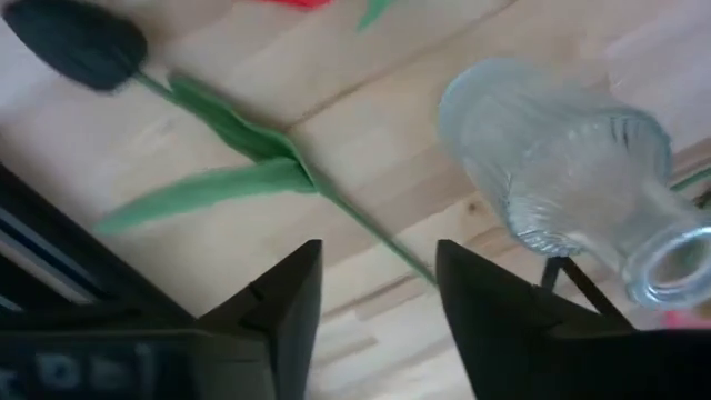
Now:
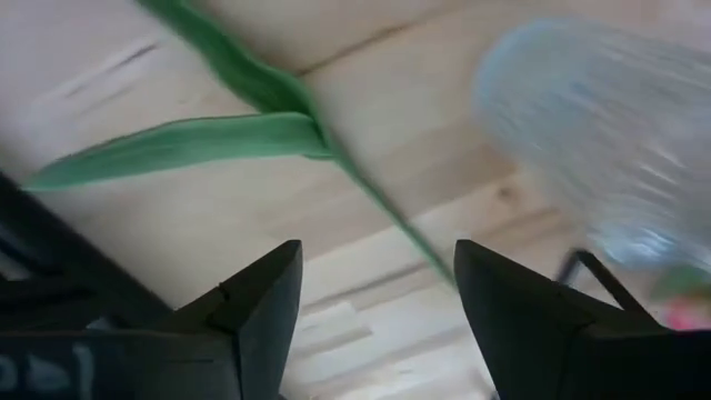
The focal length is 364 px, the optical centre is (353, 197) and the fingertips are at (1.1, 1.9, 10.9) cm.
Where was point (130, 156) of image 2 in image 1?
[165, 201]
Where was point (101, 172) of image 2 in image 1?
[146, 216]
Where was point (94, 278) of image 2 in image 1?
[141, 300]
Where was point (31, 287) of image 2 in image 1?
[95, 307]
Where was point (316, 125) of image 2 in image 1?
[301, 166]
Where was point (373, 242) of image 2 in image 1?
[366, 258]
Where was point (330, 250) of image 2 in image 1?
[330, 267]
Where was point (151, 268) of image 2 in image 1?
[183, 290]
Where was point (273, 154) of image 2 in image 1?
[270, 192]
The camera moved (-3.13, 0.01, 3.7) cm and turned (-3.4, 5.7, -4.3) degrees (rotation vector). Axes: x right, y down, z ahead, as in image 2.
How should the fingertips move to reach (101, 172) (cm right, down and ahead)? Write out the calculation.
Same point in image 1: (146, 216)
Lens distortion: small
With the camera's turn undone = (146, 216) rotated by (3.4, -5.7, 4.3) degrees = (95, 177)
Parallax in x = 95 − 101 = -6 px, too small to triangulate
Depth ≈ 10.4 cm
Right of the camera = (x − centre x) × depth ÷ focal length = (101 − 353) × 10.4 ÷ 364 = -7.2 cm
Down from the camera = (y − centre y) × depth ÷ focal length = (172 − 197) × 10.4 ÷ 364 = -0.7 cm
From the fingertips = (right, down, depth) − fingertips = (-7.2, -0.7, 10.4) − (1.1, 1.9, 10.9) = (-8.3, -2.6, -0.5) cm
Between the fingers? no
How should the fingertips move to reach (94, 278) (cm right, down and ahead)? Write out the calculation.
Same point in image 1: (141, 300)
Lens distortion: small
With the camera's turn undone = (141, 300) rotated by (3.4, -5.7, 4.3) degrees = (86, 265)
Parallax in y = 265 − 278 = -13 px
Pixels from centre = 265 − 197 = 68 px
Depth = (focal length × move down − pixels from centre × move ahead) ÷ parallax = (364 × 0.01 − 68 × 3.7) ÷ (-13) = (3.64 − 251.6) ÷ (-13) = -247.96 ÷ (-13) = 19.1 cm
Right of the camera = (x − centre x) × depth ÷ focal length = (94 − 353) × 19.1 ÷ 364 = -13.6 cm
Down from the camera = (y − centre y) × depth ÷ focal length = (278 − 197) × 19.1 ÷ 364 = 4.3 cm
From the fingertips = (right, down, depth) − fingertips = (-13.6, 4.3, 19.1) − (1.1, 1.9, 10.9) = (-14.7, 2.4, 8.2) cm
Between the fingers? no
